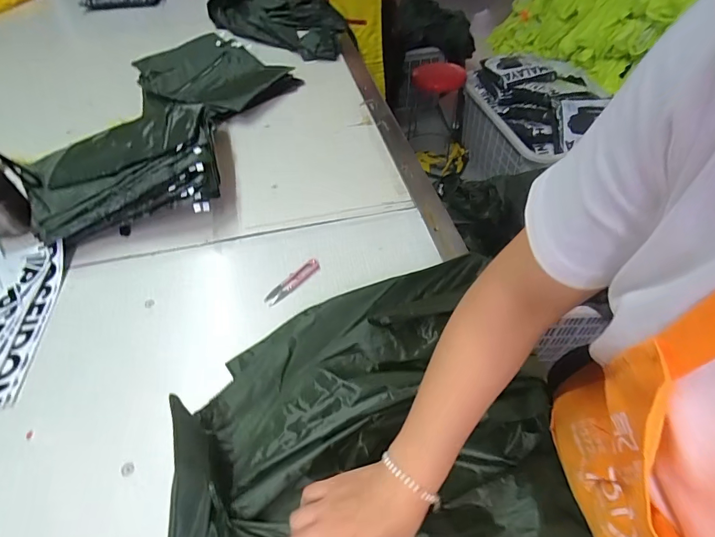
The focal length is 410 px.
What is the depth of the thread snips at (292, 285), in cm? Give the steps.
Edge pixels: (266, 304), (317, 260)
Physical size ~ 10.6 cm
Apparent size = sqrt((317 - 266)**2 + (304 - 260)**2) = 67 px
Distance from the camera = focal length * physical size / apparent size = 410 * 10.6 / 67 = 64.9 cm
